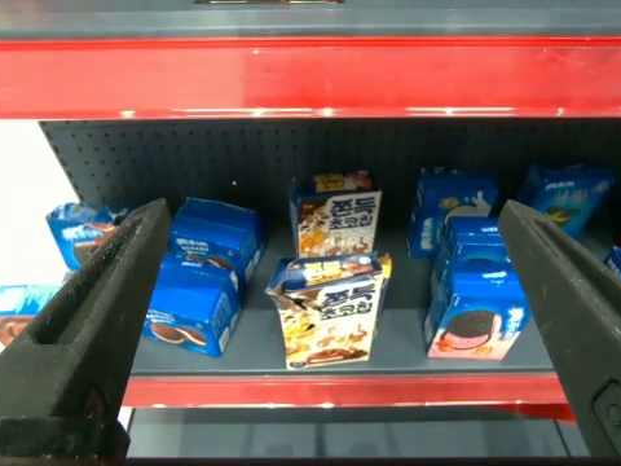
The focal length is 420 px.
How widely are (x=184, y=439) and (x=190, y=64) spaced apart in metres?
0.823

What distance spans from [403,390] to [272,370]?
0.563 feet

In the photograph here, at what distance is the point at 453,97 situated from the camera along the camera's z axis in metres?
0.223

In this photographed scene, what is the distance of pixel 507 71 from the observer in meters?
0.219

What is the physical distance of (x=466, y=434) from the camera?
2.819 ft

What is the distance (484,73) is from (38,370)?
22.8 centimetres

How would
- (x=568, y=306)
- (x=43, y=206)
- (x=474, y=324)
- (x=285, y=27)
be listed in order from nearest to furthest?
(x=568, y=306), (x=285, y=27), (x=474, y=324), (x=43, y=206)

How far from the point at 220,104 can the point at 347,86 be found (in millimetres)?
68

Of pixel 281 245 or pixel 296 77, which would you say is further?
pixel 281 245

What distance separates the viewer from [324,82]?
221 mm

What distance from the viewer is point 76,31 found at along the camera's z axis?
218mm

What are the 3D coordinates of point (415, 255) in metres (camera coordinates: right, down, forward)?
(0.162, 0.034, 0.650)

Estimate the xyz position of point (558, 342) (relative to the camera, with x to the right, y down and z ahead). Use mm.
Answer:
(59, 26, 100)

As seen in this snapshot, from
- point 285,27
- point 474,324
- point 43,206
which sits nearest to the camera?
point 285,27

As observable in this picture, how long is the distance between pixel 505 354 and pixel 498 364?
1.6 centimetres

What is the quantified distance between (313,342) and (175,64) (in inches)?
14.55

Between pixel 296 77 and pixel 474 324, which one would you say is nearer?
pixel 296 77

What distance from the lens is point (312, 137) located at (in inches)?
23.63

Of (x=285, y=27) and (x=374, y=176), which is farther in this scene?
(x=374, y=176)

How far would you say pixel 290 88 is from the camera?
0.222 m

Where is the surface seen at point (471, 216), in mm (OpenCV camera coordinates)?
(204, -21, 537)

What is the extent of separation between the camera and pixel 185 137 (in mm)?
598

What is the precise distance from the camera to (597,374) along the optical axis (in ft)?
0.284
